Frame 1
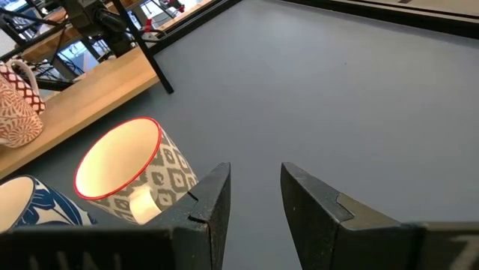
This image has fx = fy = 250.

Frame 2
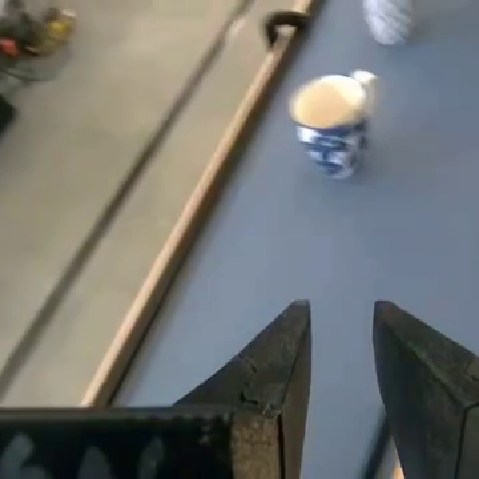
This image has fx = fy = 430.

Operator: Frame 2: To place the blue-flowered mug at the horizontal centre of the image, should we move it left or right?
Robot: left
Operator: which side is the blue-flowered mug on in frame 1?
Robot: left
